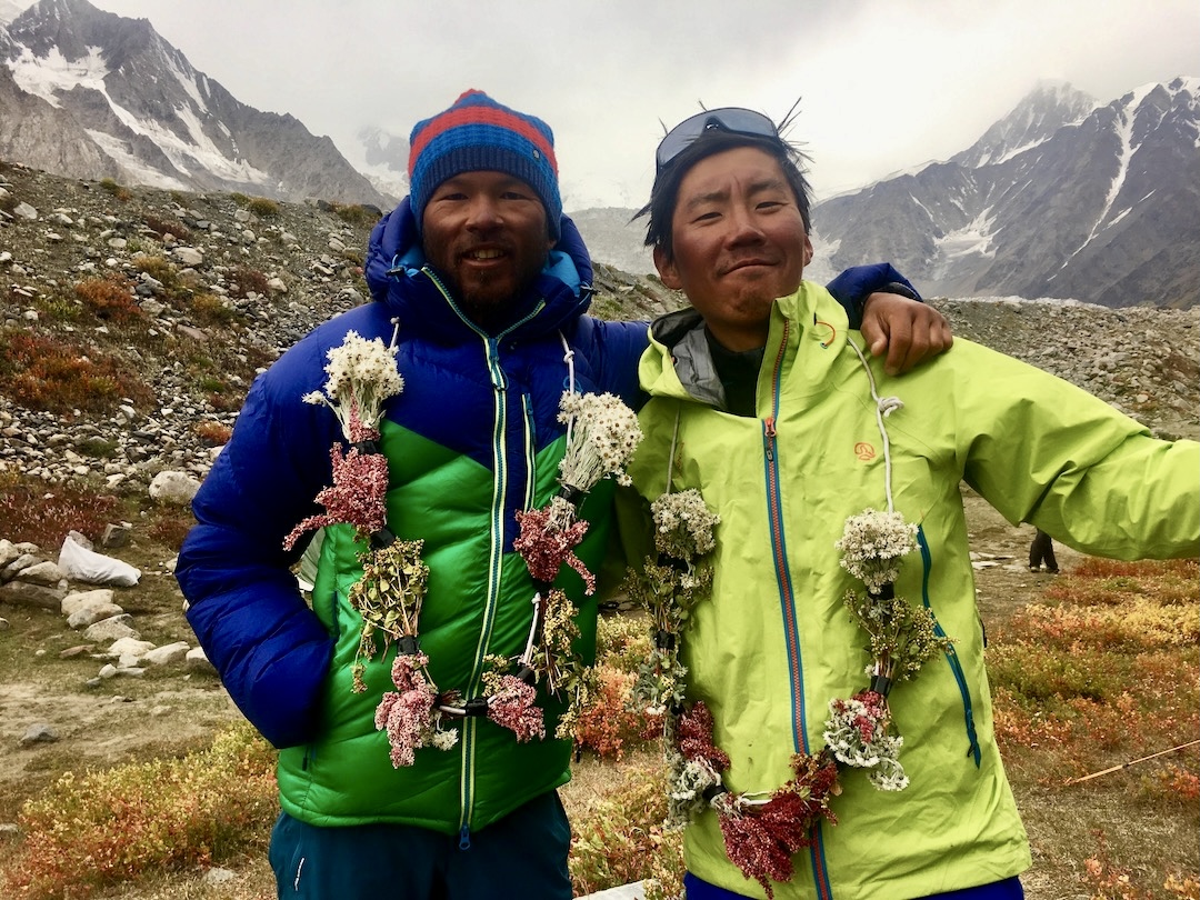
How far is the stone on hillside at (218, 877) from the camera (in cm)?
508.2
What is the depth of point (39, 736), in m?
6.938
